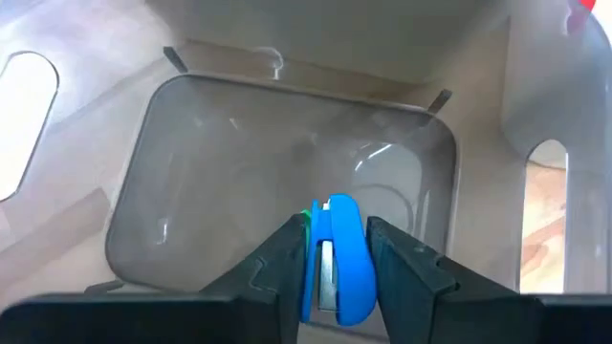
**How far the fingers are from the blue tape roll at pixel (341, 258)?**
around 2.0 cm

